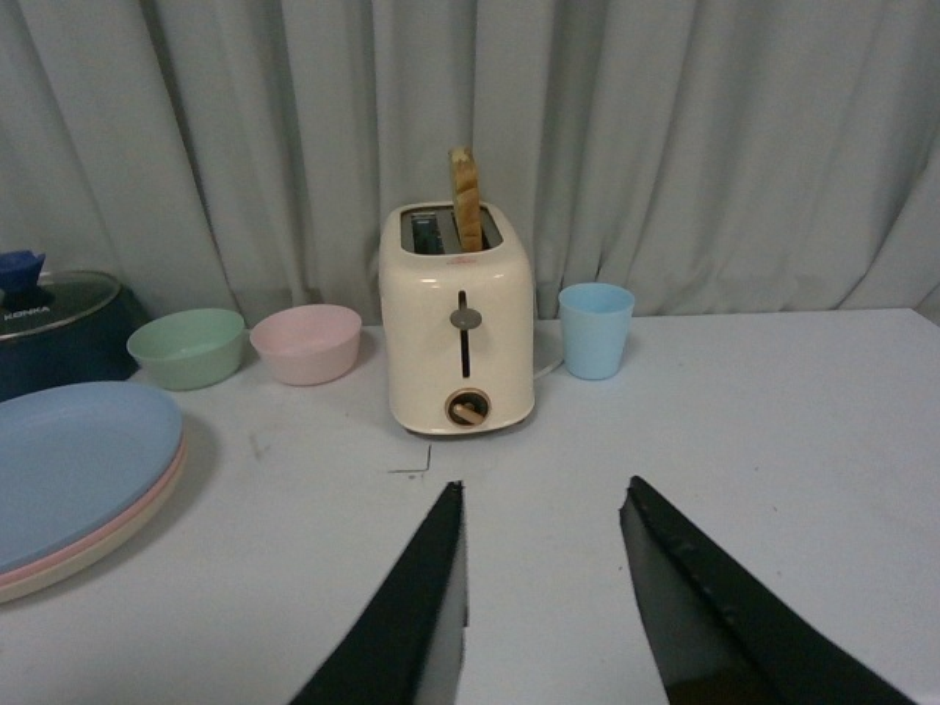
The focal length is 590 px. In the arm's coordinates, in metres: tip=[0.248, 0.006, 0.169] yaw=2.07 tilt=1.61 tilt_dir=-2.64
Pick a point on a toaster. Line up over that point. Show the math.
Toaster: pixel (458, 309)
Going straight down, the gripper lands: below the image
Error right in the image ≈ -0.022 m
Error up in the image ≈ 0.349 m
Image right, in the arm's axes = (cos(yaw), sin(yaw)) = (cos(2.07), sin(2.07)) = (-0.479, 0.878)
Image up, in the arm's axes = (-sin(yaw), cos(yaw)) = (-0.878, -0.479)
Move = error right × image right + error up × image up = -0.022 × (-0.479, 0.878) + 0.349 × (-0.878, -0.479) = (-0.296, -0.186) m
Target = tip + move = (0.248, 0.006) + (-0.296, -0.186) = (-0.048, -0.180) m
Distance to move = √((-0.296)² + (-0.186)²) = 0.350 m
Lined up to begin with (within 0.02 m)? 0.350 ≥ 0.02, so no
